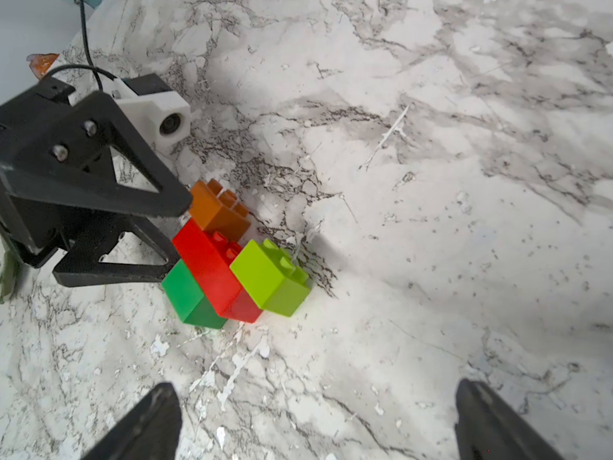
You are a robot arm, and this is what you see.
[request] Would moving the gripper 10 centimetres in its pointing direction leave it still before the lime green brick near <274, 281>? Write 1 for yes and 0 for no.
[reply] 0
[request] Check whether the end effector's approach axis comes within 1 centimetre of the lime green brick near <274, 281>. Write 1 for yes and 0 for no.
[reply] 0
